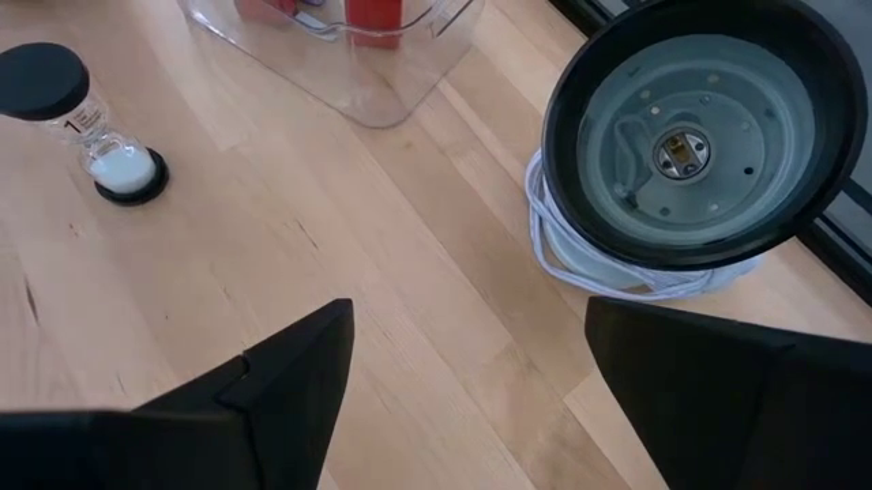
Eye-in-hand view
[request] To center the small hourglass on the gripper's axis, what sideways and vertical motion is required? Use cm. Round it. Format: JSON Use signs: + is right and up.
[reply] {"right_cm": -21, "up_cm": 5}
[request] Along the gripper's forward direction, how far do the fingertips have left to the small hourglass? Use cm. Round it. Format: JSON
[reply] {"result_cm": 14}
